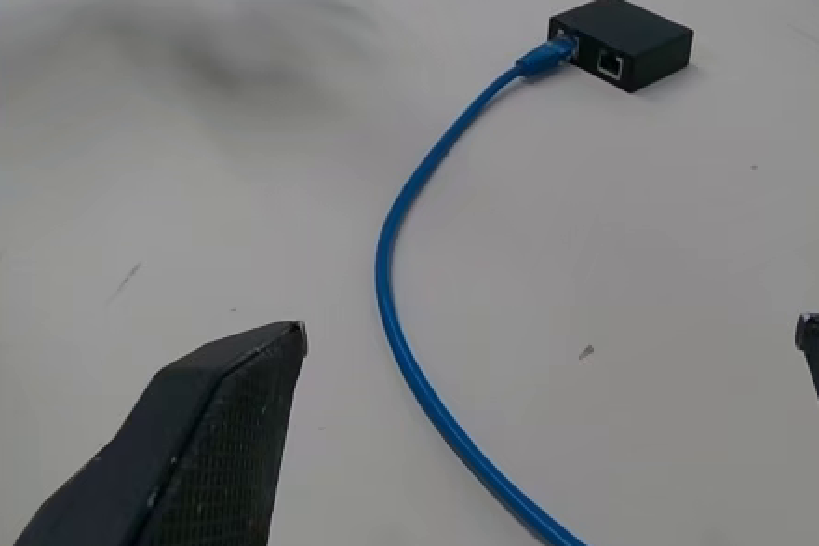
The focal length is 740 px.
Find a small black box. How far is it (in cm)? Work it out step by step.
Location: (631, 47)
Edge pixels: (557, 16), (682, 70)
Apparent size = sqrt((682 - 557)**2 + (70 - 16)**2) = 136 px
True size ~ 6.4 cm
Depth = focal length * true size / apparent size = 740 * 6.4 / 136 = 34.8 cm
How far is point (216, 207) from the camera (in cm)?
26.9
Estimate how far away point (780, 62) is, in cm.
35.6
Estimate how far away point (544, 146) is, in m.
0.30
